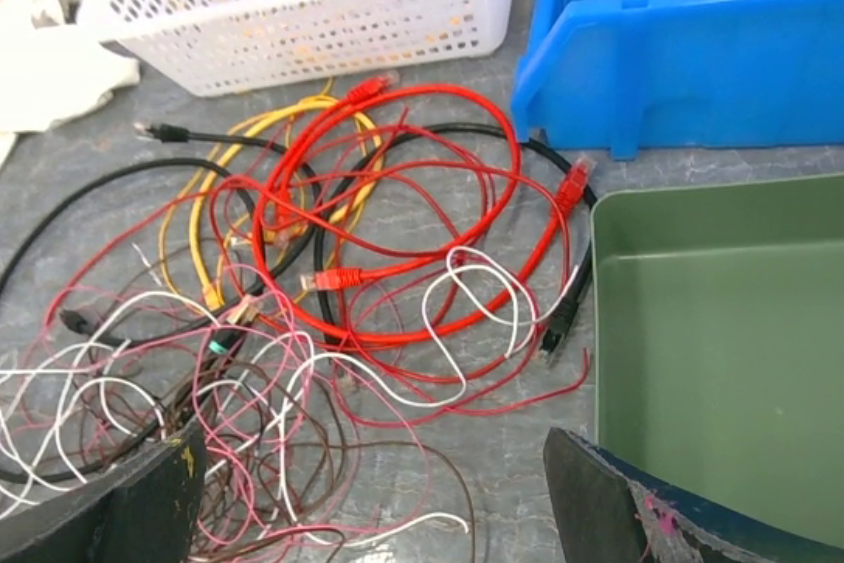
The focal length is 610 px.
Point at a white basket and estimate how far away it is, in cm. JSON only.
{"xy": [221, 41], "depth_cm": 44.2}
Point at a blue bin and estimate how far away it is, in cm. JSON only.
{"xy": [627, 69], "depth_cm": 32.2}
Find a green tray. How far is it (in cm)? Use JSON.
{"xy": [737, 293], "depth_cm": 33.0}
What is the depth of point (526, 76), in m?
0.339
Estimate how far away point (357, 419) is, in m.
0.372
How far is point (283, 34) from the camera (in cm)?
43.3
